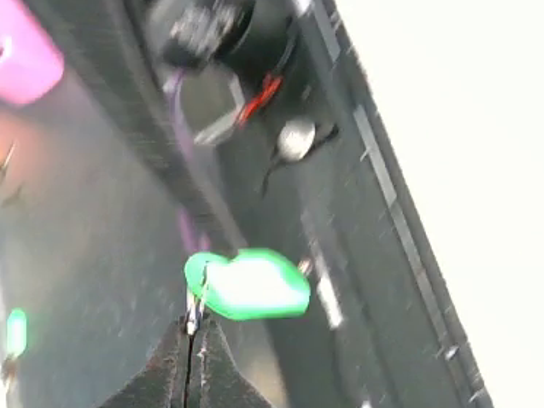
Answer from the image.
- depth from camera for pixel (496, 114)
I need it in m. Just the number.
= 0.385
- Pixel (232, 168) farther than pixel (543, 50) by? I need it in m. Just the number.
= 0.118
- Tell me whether pixel (372, 88) is closer to the camera than pixel (88, 305). Return a boolean.
= True
- I need to know: is pixel (323, 229) over 0.18 metres from the camera? Return a boolean.
= True
- the camera and pixel (159, 212) more than 1 metre apart? Return a boolean.
= False
- Calculate the distance from pixel (159, 212) to pixel (323, 229). I need it in m. Just the number.
= 0.173
- Now find how far pixel (232, 168) is from pixel (372, 88). I need it in m. Just the number.
= 0.133
